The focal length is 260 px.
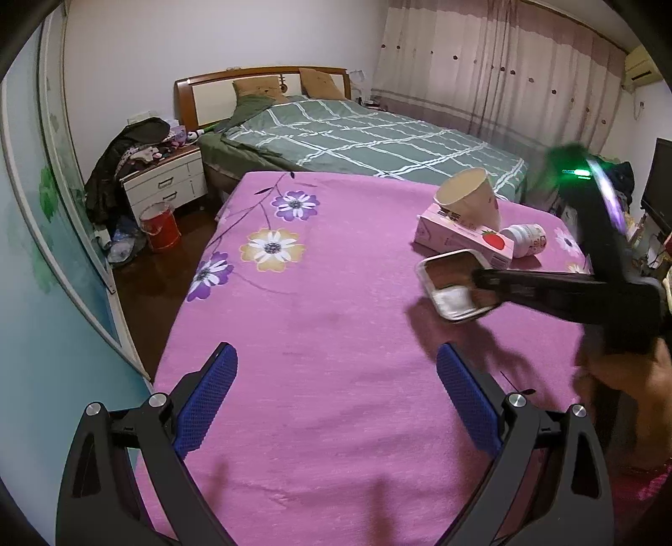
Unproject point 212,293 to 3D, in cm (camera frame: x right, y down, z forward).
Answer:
(-11.8, 1.7, 23.3)

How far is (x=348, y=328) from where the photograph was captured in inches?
8.49

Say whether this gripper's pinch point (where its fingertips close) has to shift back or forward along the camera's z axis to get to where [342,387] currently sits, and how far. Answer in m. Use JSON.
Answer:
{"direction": "forward", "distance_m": 0.047}

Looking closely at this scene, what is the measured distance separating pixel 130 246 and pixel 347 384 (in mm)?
1759

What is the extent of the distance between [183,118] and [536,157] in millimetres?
3317

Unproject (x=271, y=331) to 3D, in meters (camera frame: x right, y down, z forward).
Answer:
(-0.052, 0.046, 0.209)

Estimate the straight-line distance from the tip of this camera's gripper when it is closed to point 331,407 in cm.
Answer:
6.8

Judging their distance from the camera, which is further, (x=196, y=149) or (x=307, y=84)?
(x=307, y=84)

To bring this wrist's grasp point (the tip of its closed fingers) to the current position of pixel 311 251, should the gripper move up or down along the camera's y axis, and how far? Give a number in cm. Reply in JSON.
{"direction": "up", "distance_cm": 6.1}

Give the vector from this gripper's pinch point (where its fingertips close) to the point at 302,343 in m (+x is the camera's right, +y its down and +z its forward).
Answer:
(-0.025, 0.020, 0.072)

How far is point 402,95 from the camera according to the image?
2587 millimetres

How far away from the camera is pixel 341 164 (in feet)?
3.11

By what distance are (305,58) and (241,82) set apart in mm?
833

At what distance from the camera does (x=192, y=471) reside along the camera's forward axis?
0.388ft

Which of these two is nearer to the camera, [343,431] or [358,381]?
[343,431]

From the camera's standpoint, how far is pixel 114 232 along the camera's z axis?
1248 mm

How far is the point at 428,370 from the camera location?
18.8cm

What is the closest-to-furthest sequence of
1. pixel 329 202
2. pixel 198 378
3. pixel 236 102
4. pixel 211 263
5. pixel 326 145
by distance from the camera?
pixel 198 378, pixel 211 263, pixel 329 202, pixel 326 145, pixel 236 102

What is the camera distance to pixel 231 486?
11.6cm

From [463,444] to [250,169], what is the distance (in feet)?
4.45

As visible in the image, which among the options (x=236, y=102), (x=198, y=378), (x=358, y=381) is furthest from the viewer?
(x=236, y=102)

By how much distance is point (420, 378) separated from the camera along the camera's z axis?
183 millimetres

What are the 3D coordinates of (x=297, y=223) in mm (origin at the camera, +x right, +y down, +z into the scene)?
(-45, -66, 317)

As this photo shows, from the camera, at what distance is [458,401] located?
0.277ft

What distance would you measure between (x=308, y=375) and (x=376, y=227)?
0.681ft

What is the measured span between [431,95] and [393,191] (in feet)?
9.93

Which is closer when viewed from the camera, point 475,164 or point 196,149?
point 475,164
